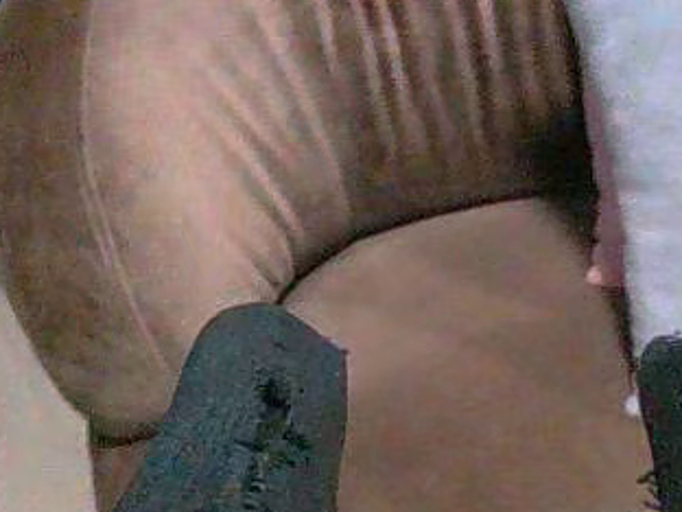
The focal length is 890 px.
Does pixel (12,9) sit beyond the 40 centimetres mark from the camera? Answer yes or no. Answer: Yes
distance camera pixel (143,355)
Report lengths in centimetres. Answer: I'd say 62.7 centimetres.
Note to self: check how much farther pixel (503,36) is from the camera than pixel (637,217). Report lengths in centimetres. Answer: Looks like 22.5 centimetres.
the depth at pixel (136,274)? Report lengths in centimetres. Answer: The depth is 61.2 centimetres.
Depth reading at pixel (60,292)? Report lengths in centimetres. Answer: That's 60.3 centimetres.
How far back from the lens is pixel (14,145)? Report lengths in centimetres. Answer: Roughly 61.1 centimetres.
